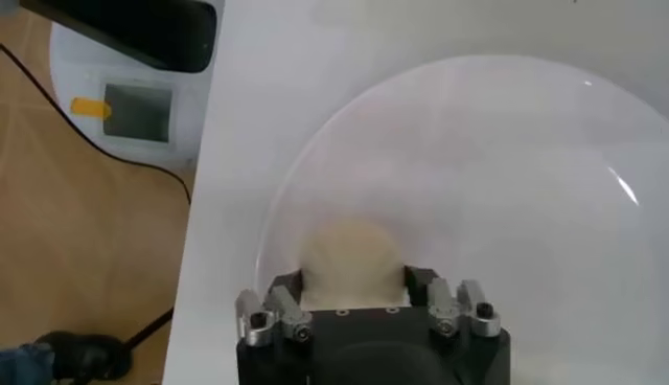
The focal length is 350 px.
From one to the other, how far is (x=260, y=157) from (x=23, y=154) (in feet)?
3.959

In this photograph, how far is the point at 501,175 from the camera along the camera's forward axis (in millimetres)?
244

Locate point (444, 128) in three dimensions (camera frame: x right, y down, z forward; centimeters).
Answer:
(7.5, -5.0, 24.2)

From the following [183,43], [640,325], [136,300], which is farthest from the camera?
[136,300]

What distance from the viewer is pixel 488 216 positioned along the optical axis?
0.245 metres

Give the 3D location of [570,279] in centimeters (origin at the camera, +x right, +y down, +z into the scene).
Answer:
(16.4, 5.7, 24.1)

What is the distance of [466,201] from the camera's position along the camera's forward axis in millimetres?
245

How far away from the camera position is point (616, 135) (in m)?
0.235

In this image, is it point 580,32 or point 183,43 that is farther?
point 183,43

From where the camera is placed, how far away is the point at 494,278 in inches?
9.57

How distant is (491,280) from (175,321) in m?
0.229

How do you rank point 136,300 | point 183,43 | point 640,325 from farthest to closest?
point 136,300, point 183,43, point 640,325

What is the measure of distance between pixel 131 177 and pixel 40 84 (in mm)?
415

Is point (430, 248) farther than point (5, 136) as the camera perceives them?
No

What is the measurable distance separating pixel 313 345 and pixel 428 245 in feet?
0.429

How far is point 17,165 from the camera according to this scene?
1045 millimetres

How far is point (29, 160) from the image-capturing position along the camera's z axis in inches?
41.11

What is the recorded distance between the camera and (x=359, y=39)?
0.261 m

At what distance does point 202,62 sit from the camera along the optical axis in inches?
30.83

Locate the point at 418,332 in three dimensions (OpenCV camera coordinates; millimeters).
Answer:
(35, 57, 147)

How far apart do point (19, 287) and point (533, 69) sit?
1.389 metres

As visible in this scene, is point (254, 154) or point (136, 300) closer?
point (254, 154)

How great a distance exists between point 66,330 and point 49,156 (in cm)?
52.5
